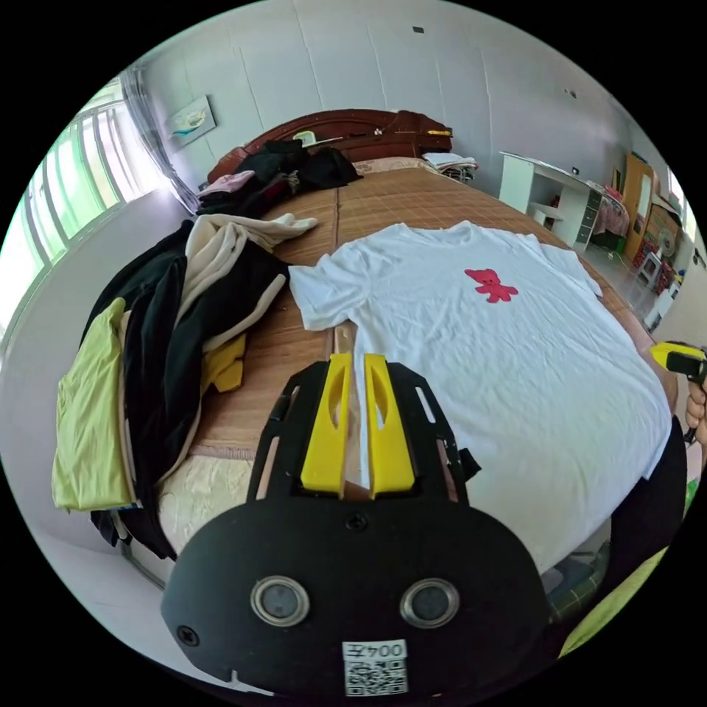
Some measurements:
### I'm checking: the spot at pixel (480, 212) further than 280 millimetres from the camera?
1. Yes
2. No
1

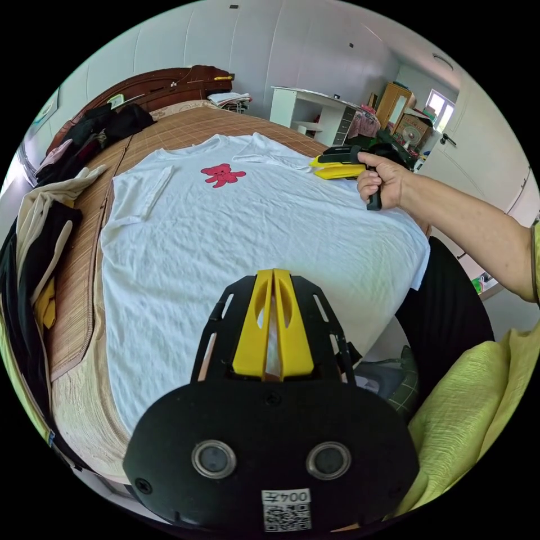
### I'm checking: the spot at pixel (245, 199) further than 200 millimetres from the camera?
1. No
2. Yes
2

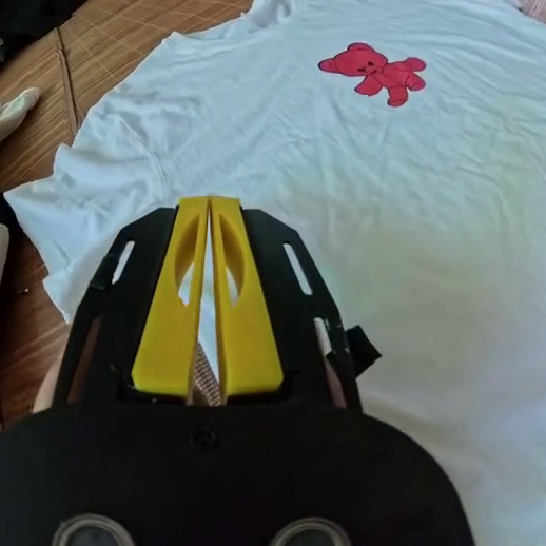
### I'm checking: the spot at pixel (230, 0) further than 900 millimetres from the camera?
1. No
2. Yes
1

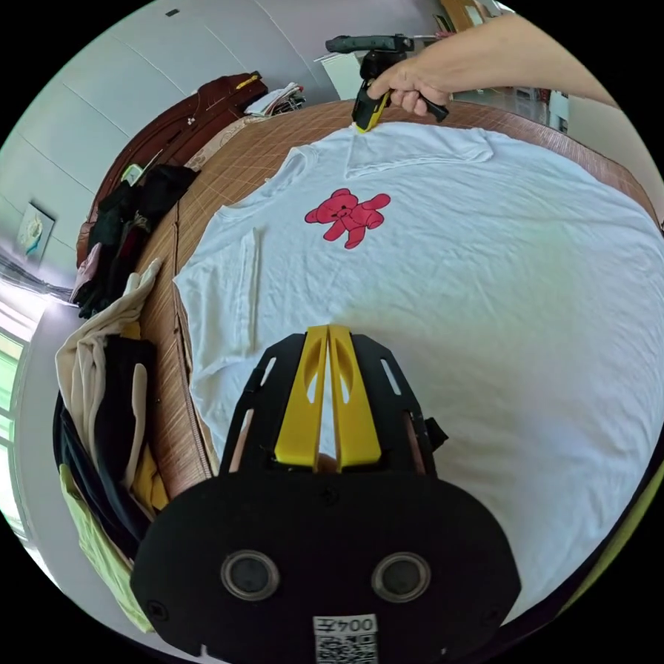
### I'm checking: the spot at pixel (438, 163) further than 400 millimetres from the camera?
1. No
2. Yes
1

